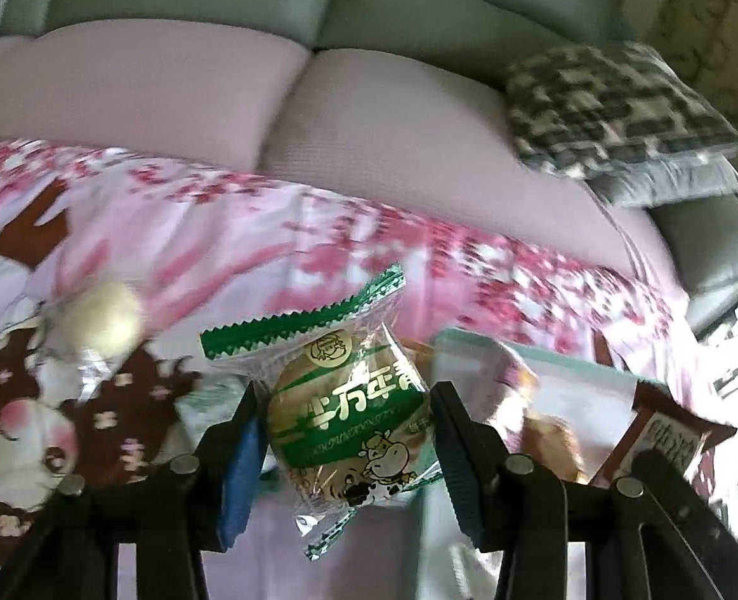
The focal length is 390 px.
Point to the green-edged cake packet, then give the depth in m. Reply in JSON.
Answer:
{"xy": [343, 414], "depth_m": 0.102}

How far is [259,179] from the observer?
37.4cm

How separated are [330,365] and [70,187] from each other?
358 mm

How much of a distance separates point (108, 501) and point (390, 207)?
383 mm

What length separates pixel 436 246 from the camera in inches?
14.91

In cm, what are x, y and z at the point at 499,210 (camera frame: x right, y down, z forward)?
(16.5, -11.1, 46.1)

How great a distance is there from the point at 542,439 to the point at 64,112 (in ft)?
2.157

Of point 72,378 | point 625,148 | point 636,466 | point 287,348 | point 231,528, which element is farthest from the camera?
point 625,148

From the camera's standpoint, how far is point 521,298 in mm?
374

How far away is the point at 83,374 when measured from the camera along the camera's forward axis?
0.209 metres

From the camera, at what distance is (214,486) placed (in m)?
0.071

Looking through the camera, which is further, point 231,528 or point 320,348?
point 320,348

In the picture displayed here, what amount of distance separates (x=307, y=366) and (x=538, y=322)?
1.033 ft

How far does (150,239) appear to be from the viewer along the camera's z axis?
28.5 centimetres

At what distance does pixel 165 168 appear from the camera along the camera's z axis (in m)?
0.344

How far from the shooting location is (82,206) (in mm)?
279

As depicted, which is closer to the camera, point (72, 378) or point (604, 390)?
point (72, 378)

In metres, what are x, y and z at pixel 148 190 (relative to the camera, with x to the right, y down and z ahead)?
(-0.205, -0.102, 0.312)
